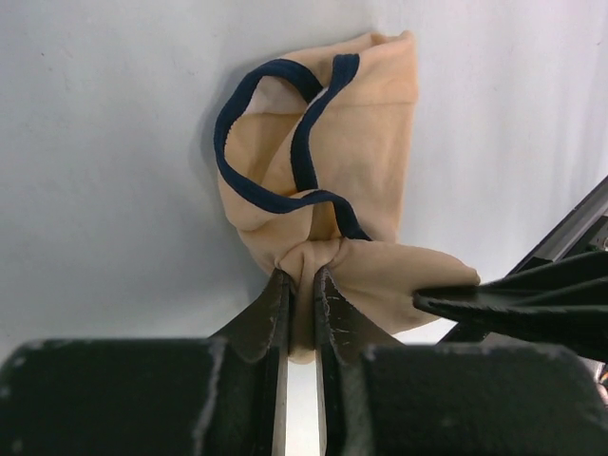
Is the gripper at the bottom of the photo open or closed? Closed, pinching the cloth
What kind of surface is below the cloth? It is a plain, smooth, pale grey-white surface.
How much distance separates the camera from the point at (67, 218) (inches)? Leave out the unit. 3.9
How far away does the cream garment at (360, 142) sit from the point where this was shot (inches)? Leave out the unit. 6.1
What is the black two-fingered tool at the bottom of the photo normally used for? Picking up and holding things
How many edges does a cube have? Twelve edges
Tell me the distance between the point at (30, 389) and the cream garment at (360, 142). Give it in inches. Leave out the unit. 5.5
